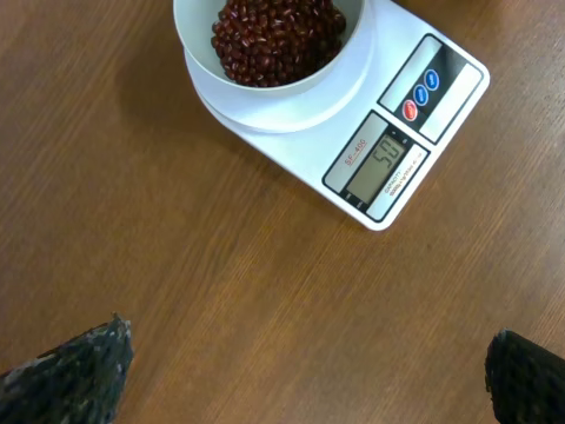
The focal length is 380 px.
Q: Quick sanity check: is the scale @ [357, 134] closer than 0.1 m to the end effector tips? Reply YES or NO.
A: NO
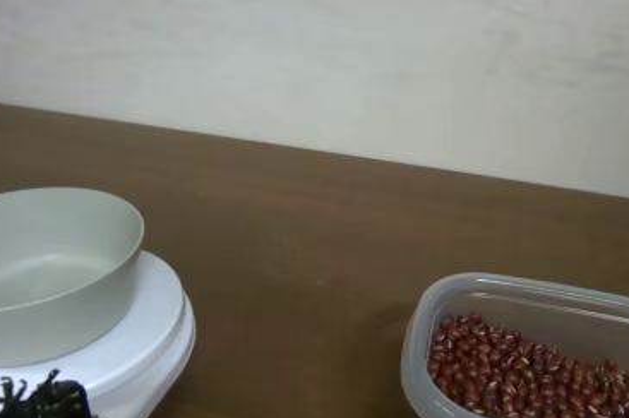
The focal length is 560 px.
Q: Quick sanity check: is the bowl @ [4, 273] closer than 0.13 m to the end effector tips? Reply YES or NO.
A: NO
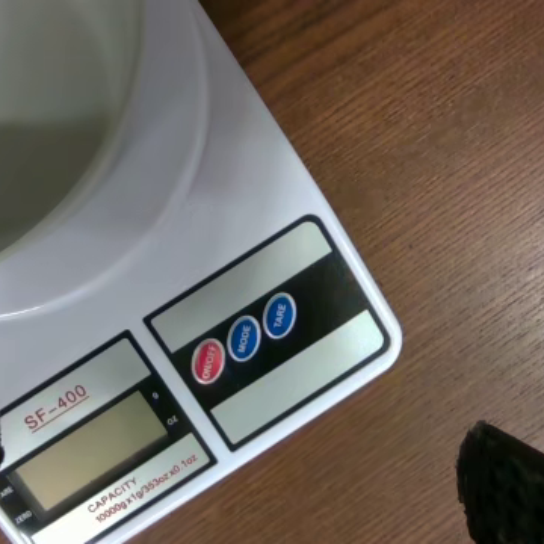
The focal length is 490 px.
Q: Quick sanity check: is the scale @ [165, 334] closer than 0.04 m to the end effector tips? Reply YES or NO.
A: NO
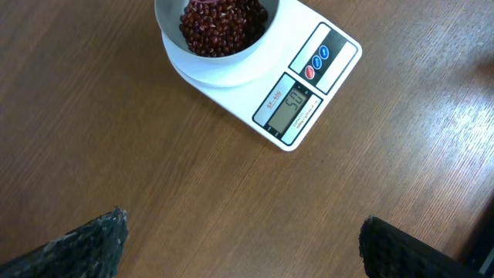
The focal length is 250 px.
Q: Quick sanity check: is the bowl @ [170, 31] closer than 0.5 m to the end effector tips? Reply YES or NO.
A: YES
